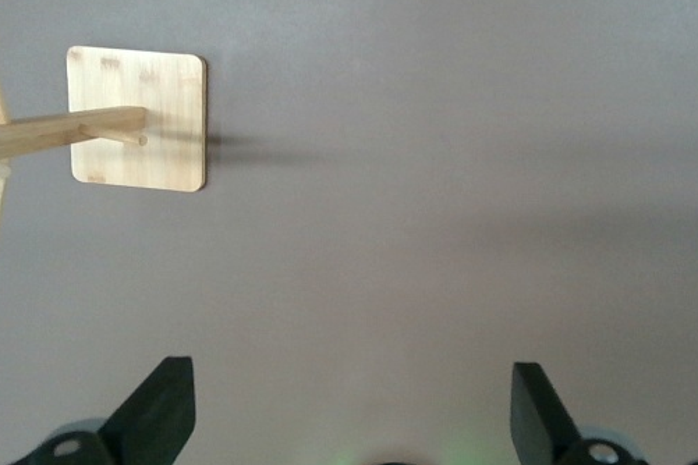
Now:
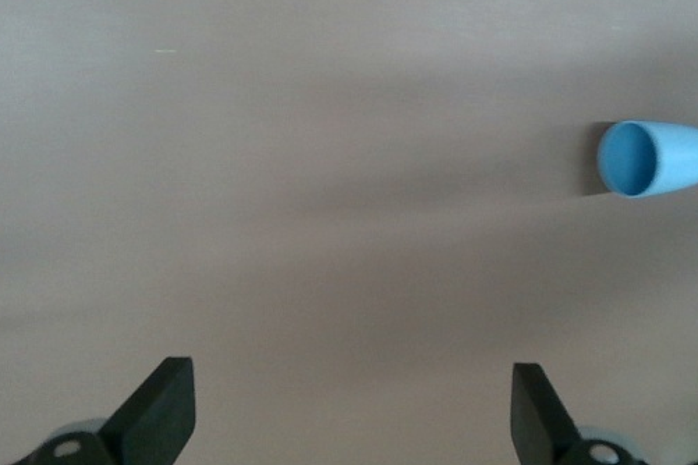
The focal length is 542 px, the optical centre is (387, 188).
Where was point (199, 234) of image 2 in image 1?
[459, 106]
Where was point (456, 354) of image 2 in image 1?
[662, 245]
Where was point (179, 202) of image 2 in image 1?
[447, 79]
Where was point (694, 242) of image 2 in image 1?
out of view
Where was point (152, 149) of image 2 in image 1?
[433, 37]
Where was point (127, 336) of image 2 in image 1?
[398, 180]
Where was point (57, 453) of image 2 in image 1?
on the gripper
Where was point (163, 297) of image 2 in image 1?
[427, 153]
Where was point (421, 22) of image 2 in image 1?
out of view
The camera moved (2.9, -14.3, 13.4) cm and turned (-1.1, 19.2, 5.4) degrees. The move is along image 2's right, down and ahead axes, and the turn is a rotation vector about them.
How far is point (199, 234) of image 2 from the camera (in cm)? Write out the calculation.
Same point in image 1: (459, 106)
Lens distortion: small
Without the rotation = (459, 106) rotated by (1.1, -19.2, -5.4) degrees = (267, 96)
Parallax in y = 96 - 234 = -138 px
Pixels from centre = 96 - 188 = -92 px
Depth = (focal length · move down - pixels from centre · move ahead) / parallax = (542 · (-14.3) - (-92) · 13.4) / (-138) = (-7750.6 - (-1232.8)) / (-138) = -6517.8 / (-138) = 47.2 cm
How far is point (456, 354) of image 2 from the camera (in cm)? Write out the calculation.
Same point in image 1: (662, 245)
Lens distortion: small
Without the rotation = (662, 245) rotated by (1.1, -19.2, -5.4) degrees = (463, 214)
Parallax in y = 214 - 354 = -140 px
Pixels from centre = 214 - 188 = 26 px
Depth = (focal length · move down - pixels from centre · move ahead) / parallax = (542 · (-14.3) - 26 · 13.4) / (-140) = (-7750.6 - 348.4) / (-140) = -8099 / (-140) = 57.9 cm
